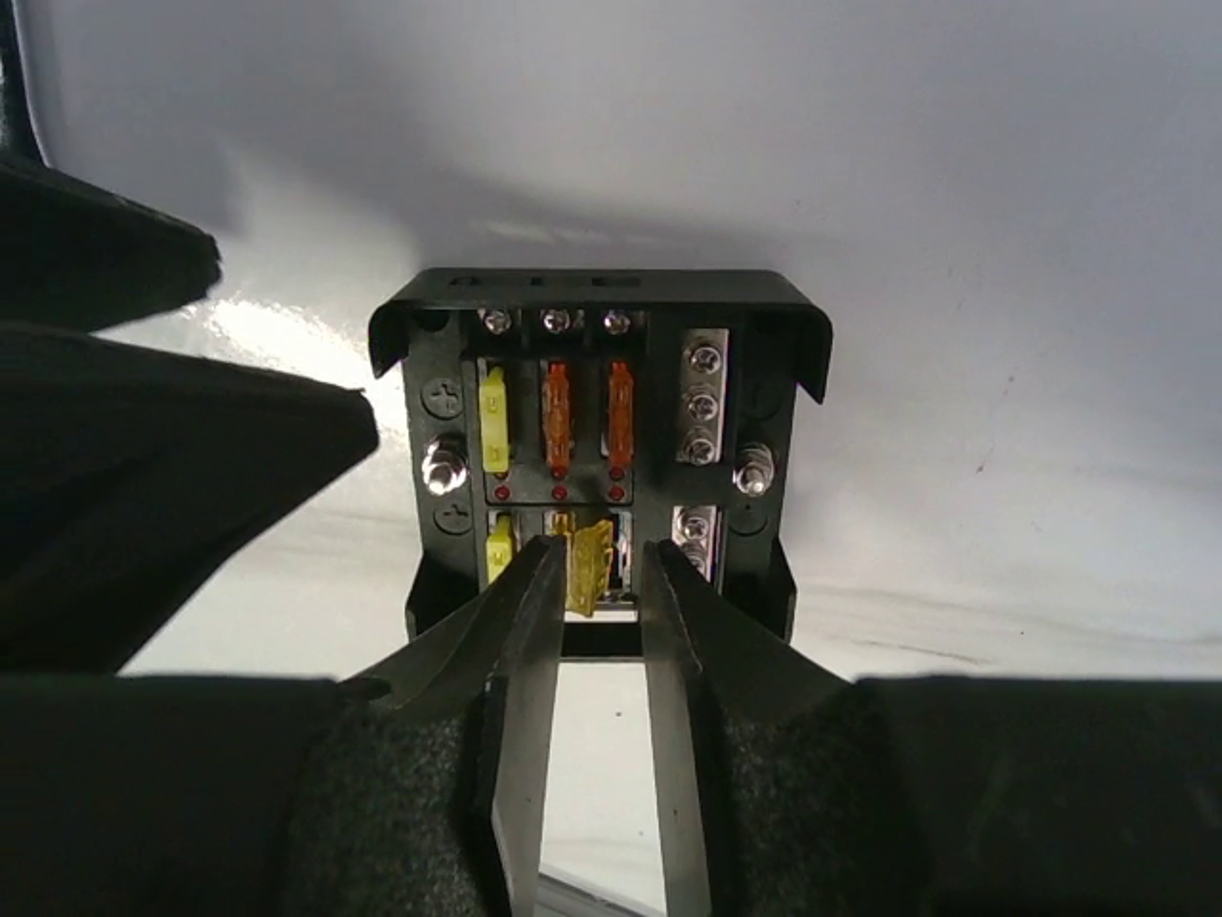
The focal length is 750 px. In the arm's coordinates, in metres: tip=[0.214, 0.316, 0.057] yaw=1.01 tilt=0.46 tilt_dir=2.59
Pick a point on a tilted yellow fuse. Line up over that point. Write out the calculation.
Tilted yellow fuse: pixel (590, 566)
Going straight down, the gripper lands at: (590, 519)
Offset right in the picture ≈ 0.000 m
Offset up in the picture ≈ -0.009 m
Picture right, in the arm's axes = (cos(yaw), sin(yaw)) = (cos(1.01), sin(1.01)) = (0.532, 0.847)
Picture up, in the arm's axes = (-sin(yaw), cos(yaw)) = (-0.847, 0.532)
Move = offset right × picture right + offset up × picture up = 0.000 × (0.532, 0.847) + (-0.009) × (-0.847, 0.532) = (0.008, -0.005) m
Target = tip + move = (0.214, 0.316) + (0.008, -0.005) = (0.222, 0.311) m
Distance to move = √(0.008² + (-0.005)²) = 0.009 m
Lined up already (within 0.02 m)? 0.009 < 0.02, so yes
